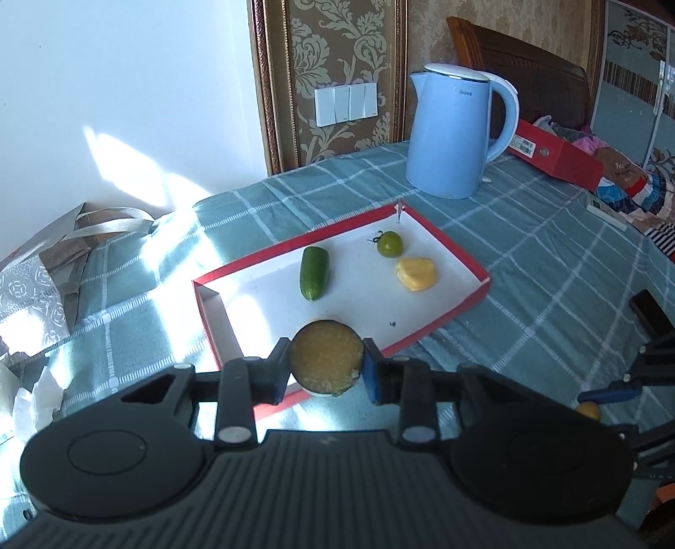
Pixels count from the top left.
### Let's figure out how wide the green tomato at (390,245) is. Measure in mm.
It measures about 35 millimeters.

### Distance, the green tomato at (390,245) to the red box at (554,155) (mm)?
That's roughly 519 millimeters.

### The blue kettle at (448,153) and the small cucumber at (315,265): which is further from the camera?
I think the blue kettle.

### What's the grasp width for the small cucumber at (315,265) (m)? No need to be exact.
The small cucumber at (315,265): about 0.03 meters.

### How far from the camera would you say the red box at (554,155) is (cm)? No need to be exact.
It's about 55 centimeters away.

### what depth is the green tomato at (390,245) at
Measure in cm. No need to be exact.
It's roughly 40 centimeters from the lens.

